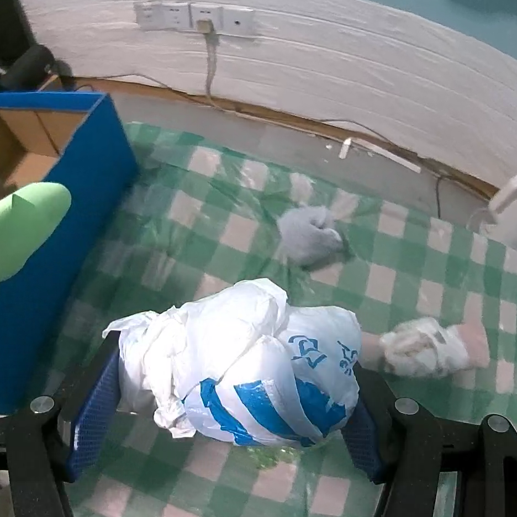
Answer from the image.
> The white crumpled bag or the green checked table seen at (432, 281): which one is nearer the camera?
the white crumpled bag
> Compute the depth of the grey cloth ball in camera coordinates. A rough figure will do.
28 cm
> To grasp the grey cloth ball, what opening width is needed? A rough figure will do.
5 cm
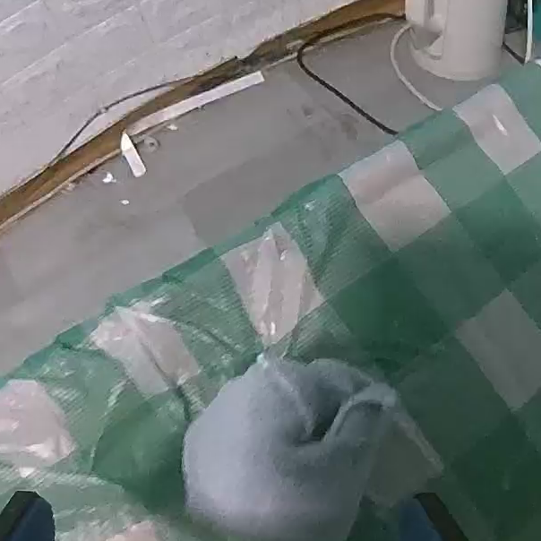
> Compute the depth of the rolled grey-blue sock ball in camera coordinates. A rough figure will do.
12 cm
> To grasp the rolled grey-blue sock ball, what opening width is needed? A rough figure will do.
5 cm
